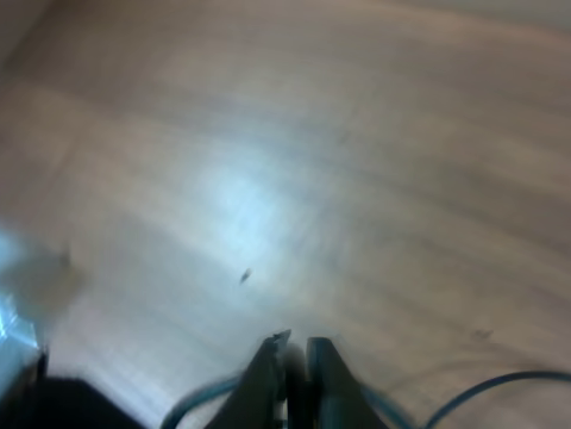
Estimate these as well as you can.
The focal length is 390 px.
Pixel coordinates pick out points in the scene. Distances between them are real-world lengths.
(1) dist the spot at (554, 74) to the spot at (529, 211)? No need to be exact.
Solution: ~15cm.
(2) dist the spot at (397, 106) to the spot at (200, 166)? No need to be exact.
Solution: ~24cm.
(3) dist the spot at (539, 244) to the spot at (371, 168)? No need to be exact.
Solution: ~17cm.
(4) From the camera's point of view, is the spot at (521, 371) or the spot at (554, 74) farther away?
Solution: The spot at (554, 74).
